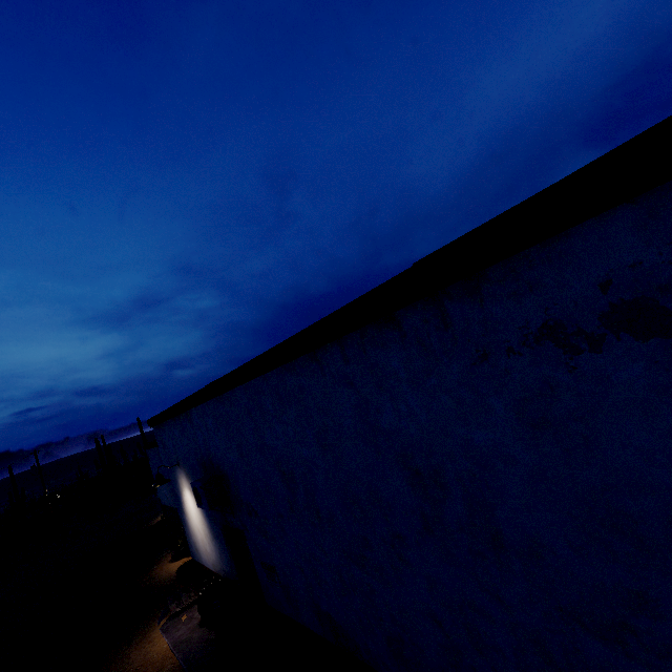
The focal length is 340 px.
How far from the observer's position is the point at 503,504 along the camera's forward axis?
2.60 metres

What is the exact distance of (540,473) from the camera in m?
2.36

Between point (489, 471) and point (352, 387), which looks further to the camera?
point (352, 387)

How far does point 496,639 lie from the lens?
289 cm

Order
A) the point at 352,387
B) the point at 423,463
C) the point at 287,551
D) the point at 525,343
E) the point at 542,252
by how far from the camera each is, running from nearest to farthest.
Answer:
the point at 542,252, the point at 525,343, the point at 423,463, the point at 352,387, the point at 287,551

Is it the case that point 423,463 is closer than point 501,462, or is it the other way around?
point 501,462

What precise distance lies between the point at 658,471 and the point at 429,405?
4.73 ft

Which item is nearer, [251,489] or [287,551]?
[287,551]

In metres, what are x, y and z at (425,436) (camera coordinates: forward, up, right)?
(3.01, -0.90, 0.80)

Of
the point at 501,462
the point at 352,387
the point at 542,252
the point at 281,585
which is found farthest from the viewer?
the point at 281,585

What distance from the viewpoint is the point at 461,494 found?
2.86 m

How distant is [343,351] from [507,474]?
1815 mm

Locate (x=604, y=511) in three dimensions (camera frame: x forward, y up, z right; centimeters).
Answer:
(213, -111, 170)

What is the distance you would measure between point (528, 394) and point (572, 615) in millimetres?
1628

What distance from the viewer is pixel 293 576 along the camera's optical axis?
213 inches

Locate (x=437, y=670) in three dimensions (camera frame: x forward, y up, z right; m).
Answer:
(3.47, -3.45, 1.05)

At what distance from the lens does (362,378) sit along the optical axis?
3.44 meters

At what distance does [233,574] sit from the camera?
7.50 m

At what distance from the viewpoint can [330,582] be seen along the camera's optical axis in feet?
15.2

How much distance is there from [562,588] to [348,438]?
2.13 metres

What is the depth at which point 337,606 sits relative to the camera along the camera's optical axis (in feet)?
15.2

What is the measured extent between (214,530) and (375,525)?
5.82 meters

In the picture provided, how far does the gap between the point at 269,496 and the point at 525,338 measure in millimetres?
4757
